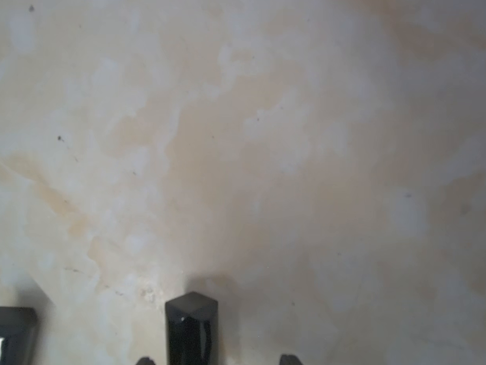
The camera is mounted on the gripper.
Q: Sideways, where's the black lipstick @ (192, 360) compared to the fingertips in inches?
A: 0.3 inches to the left
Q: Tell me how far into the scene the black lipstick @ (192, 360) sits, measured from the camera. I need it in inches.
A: 3.7 inches
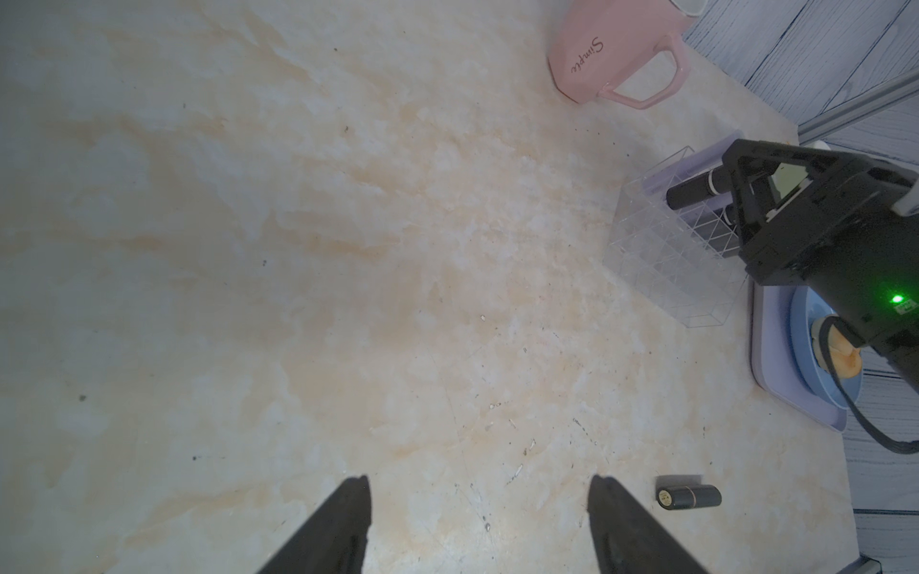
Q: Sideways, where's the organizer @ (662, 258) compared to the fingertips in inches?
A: 8.5 inches to the right
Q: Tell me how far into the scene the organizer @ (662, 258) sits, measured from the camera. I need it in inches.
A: 14.2 inches
